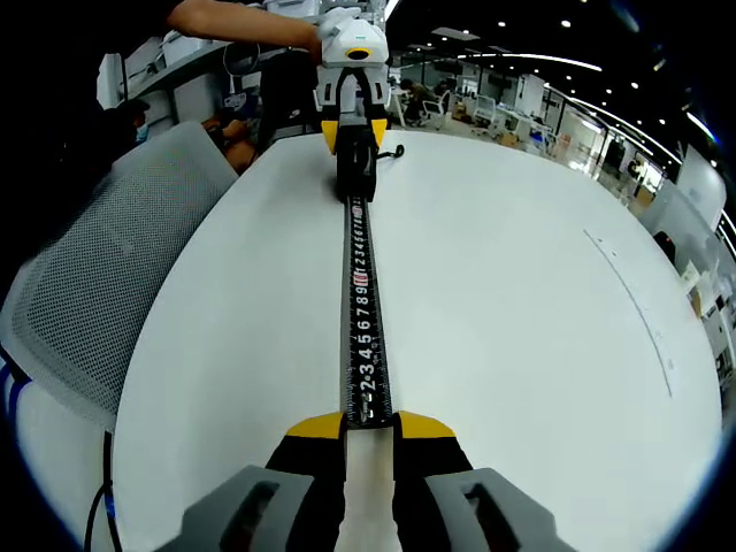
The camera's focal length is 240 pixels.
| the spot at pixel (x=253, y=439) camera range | 11.4 cm |
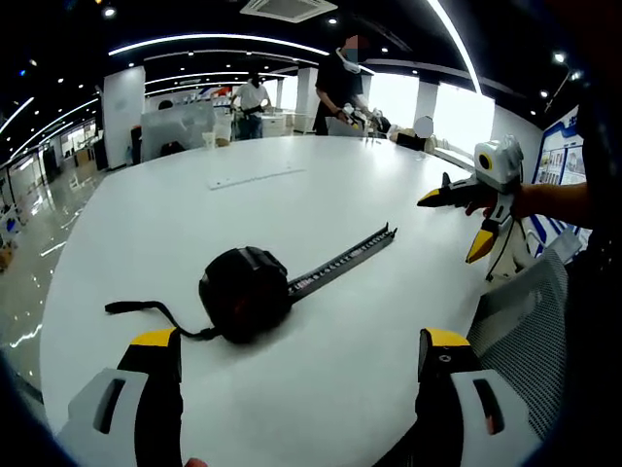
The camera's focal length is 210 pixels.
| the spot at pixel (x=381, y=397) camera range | 15.1 cm |
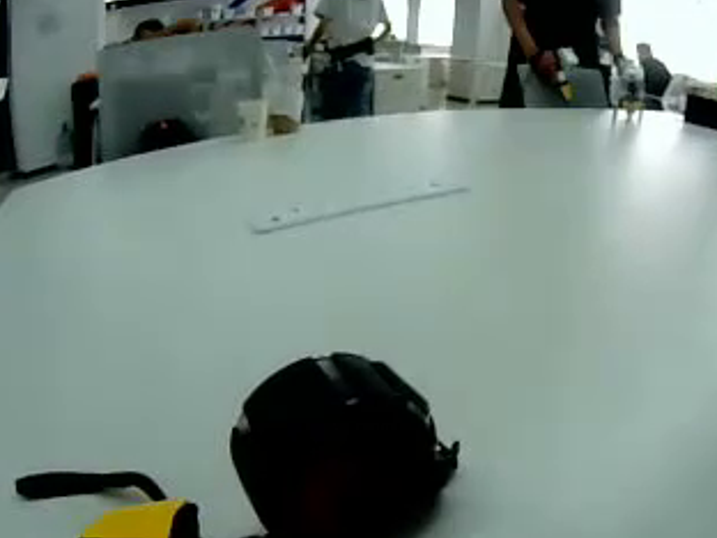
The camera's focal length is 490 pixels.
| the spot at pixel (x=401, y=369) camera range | 33.5 cm |
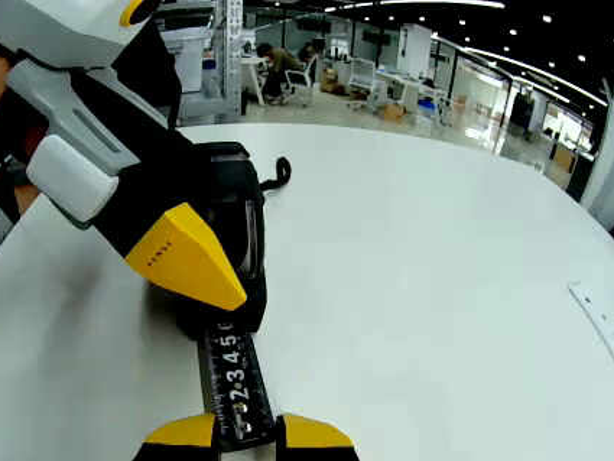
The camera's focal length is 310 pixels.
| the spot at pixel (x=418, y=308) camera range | 19.6 cm |
